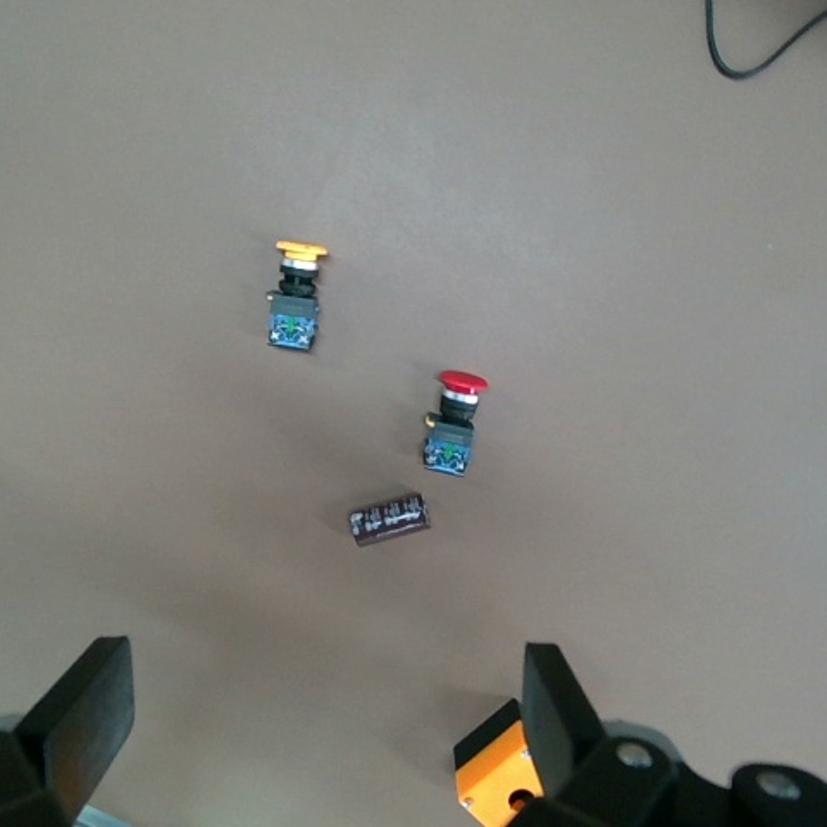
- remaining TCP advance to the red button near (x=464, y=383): 35 cm.
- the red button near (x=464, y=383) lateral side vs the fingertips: Right.
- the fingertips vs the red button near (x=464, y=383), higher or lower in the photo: Lower.
